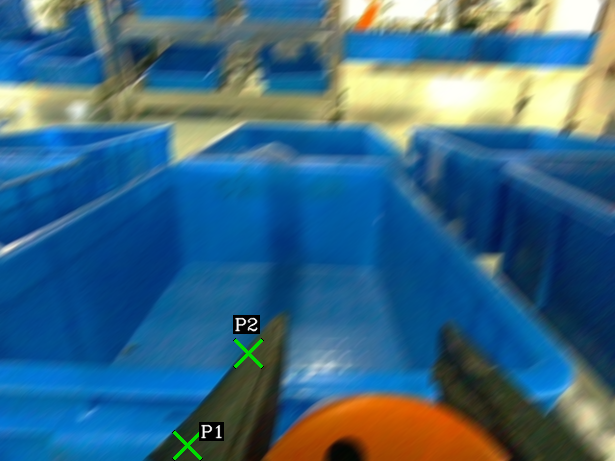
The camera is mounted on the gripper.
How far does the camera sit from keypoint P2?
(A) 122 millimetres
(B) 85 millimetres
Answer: B
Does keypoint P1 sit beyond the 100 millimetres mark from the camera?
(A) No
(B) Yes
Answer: A
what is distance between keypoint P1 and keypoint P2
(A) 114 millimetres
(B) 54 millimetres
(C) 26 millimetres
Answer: C
